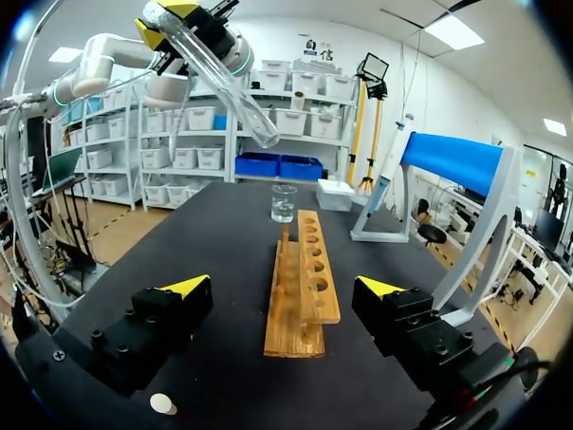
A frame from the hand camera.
Input: From the camera's point of view, which is nearer: the point at (172, 236) or the point at (156, 204)?
1. the point at (156, 204)
2. the point at (172, 236)
Output: 2
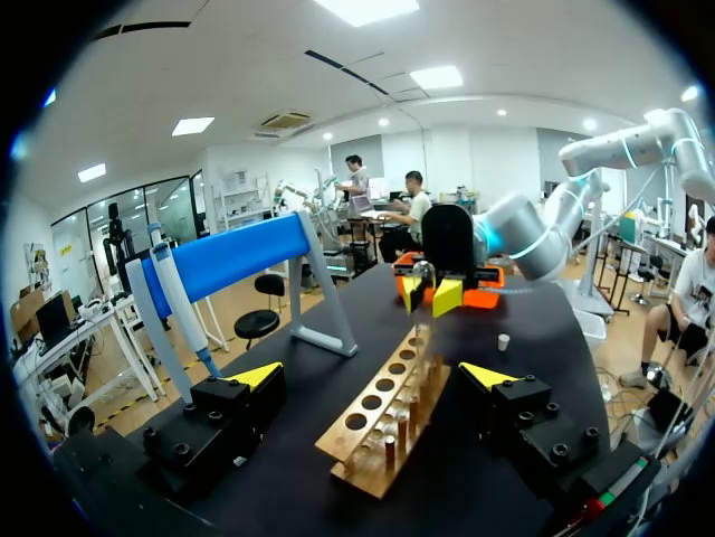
Input: From the camera's point of view, which is nearer: the point at (472, 321) or the point at (324, 106)?
1. the point at (324, 106)
2. the point at (472, 321)
Output: 2
